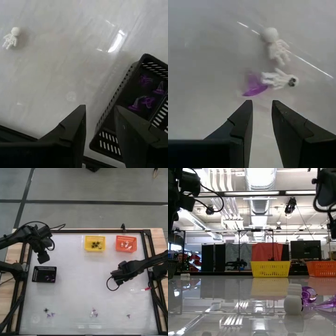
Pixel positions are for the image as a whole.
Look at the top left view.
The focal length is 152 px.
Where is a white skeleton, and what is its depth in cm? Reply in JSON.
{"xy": [10, 38], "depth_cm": 21.8}
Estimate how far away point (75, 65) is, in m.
0.24
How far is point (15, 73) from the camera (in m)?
0.24
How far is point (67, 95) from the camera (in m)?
0.25
